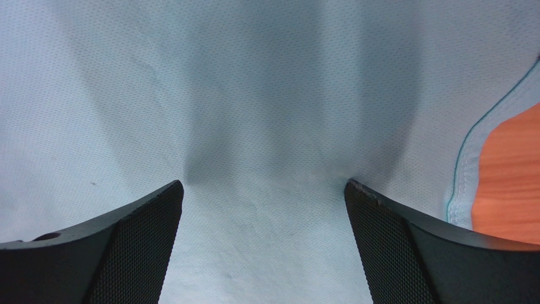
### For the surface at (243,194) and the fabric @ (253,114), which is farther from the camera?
surface at (243,194)

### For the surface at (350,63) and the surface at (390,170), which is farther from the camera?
surface at (390,170)

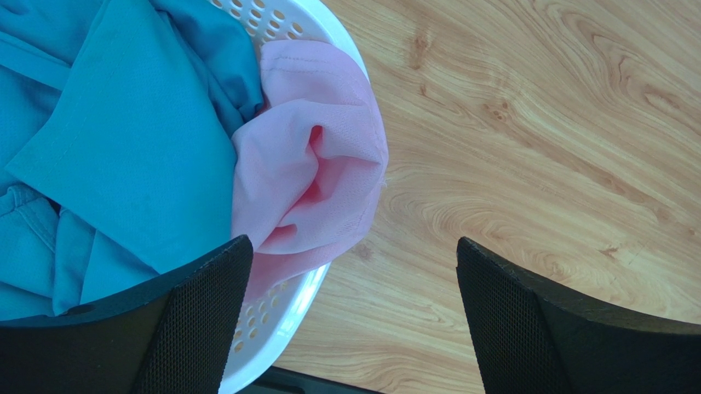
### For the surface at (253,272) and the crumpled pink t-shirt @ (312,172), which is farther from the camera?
surface at (253,272)

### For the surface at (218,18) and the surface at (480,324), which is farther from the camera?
surface at (218,18)

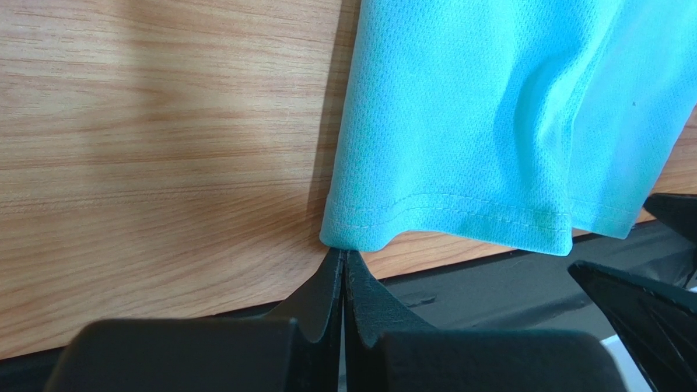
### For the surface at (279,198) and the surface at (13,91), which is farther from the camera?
surface at (279,198)

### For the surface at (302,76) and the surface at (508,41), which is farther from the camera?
surface at (508,41)

